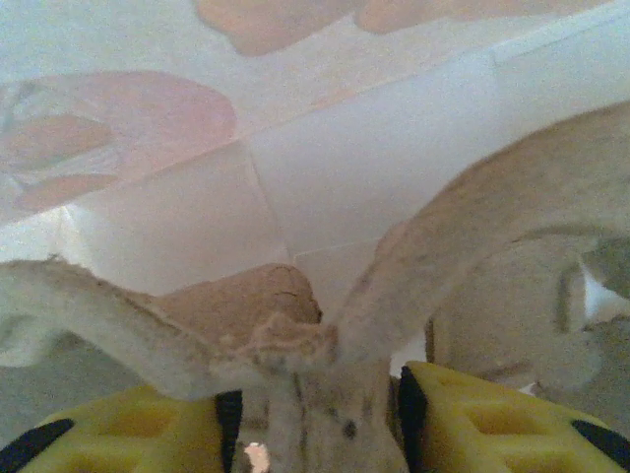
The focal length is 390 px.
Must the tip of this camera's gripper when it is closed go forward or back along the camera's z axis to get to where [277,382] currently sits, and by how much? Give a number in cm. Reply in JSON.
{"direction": "back", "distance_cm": 2.6}

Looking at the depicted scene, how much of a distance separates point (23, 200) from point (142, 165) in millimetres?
51

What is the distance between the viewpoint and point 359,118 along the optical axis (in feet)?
0.384

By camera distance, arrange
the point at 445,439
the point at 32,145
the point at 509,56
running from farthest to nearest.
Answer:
the point at 32,145, the point at 509,56, the point at 445,439

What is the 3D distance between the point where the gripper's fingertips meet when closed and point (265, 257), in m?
0.056

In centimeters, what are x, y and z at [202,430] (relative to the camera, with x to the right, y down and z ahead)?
(-1.9, 3.3, 6.4)

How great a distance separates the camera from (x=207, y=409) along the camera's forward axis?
68 mm

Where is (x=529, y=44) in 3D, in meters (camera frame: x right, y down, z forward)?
(0.058, -0.052, 0.106)

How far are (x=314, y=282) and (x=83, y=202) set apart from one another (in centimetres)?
8.8

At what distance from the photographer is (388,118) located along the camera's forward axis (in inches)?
4.59

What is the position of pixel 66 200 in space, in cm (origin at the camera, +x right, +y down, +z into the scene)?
(-9.1, -1.2, 13.7)

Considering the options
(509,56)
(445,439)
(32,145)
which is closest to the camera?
(445,439)

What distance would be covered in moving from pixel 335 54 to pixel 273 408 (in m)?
0.093

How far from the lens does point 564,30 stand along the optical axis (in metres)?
0.103

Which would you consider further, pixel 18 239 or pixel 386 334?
pixel 18 239

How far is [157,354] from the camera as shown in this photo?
0.063 metres

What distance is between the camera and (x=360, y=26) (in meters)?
0.107

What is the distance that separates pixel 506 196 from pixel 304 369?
0.143 feet

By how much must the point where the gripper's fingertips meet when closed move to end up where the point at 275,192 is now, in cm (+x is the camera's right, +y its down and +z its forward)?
(-1.5, -4.9, 3.5)

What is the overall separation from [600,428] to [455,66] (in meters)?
0.093

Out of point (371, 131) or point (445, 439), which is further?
point (371, 131)

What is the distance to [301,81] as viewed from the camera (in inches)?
4.48

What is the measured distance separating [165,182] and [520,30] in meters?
0.117

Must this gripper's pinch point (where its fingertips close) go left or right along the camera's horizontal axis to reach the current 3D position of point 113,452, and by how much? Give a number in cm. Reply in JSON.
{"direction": "left", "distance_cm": 3.2}

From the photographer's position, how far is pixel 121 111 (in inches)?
4.82

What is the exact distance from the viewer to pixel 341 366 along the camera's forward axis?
0.065m
